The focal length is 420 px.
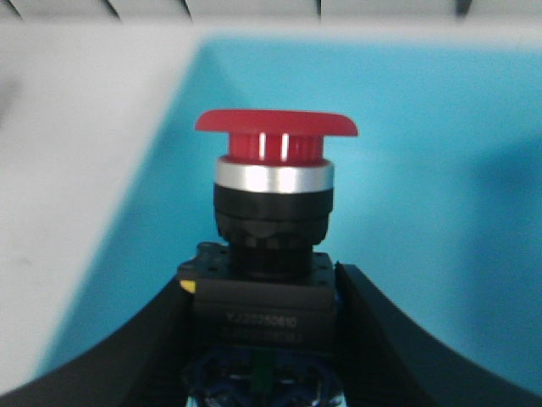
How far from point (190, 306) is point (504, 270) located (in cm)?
21.8

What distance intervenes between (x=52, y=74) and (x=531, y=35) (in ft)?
1.384

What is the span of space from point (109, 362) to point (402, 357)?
0.159 feet

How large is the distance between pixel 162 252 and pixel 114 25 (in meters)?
0.301

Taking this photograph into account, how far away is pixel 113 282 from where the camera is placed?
183 millimetres

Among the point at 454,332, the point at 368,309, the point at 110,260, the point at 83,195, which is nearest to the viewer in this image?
the point at 368,309

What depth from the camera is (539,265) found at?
9.40 inches

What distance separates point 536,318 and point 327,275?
19.5cm

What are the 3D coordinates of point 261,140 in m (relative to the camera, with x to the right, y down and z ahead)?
(-0.002, -0.012, 0.095)

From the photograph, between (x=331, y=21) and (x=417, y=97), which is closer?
(x=417, y=97)

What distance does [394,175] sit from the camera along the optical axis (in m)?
0.282

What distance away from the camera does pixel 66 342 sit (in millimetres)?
162

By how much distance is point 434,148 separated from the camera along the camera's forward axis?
28.0 cm

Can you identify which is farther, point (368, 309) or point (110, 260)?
point (110, 260)

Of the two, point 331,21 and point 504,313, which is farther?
point 331,21

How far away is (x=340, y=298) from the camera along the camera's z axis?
10.3 cm

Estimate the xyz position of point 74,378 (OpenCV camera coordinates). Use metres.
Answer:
(-0.029, 0.027, 0.062)

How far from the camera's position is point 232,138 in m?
0.100

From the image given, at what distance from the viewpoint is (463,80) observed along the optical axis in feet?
0.737

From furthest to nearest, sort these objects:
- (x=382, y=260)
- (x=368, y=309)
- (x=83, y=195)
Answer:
(x=83, y=195)
(x=382, y=260)
(x=368, y=309)

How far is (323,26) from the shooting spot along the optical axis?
1.246 feet

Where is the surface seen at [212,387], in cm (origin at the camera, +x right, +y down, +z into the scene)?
(-1.3, 4.3, 9.4)

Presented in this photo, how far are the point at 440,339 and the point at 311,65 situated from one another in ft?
0.556
